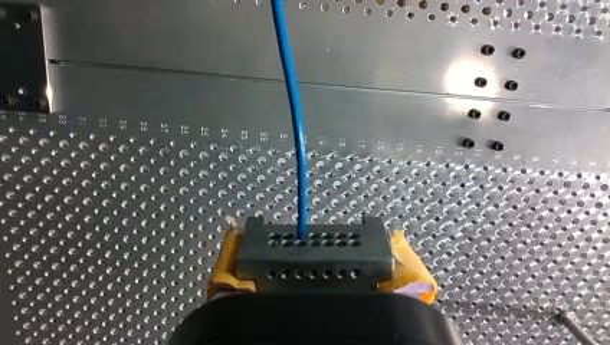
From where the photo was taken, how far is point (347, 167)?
0.449 metres

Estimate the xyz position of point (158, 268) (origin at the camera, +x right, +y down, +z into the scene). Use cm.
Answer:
(-16.5, 9.3, 48.3)

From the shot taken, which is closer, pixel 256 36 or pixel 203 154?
pixel 256 36

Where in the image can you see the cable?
(292,108)

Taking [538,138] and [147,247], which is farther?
[147,247]

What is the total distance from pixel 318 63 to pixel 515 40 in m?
0.187

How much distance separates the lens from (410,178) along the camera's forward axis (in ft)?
1.487

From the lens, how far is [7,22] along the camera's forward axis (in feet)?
1.313

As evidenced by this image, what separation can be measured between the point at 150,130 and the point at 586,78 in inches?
17.01

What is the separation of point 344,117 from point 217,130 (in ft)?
0.420

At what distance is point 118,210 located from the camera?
46.2 cm

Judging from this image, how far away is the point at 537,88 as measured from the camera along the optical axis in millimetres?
426

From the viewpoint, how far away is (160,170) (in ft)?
1.473

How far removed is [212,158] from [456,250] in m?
0.283

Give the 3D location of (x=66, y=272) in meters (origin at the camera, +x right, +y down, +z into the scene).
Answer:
(-0.267, 0.098, 0.484)

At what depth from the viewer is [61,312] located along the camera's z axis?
1.649 ft

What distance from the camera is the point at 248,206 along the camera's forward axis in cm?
46.2

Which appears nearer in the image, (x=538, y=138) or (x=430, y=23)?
(x=430, y=23)
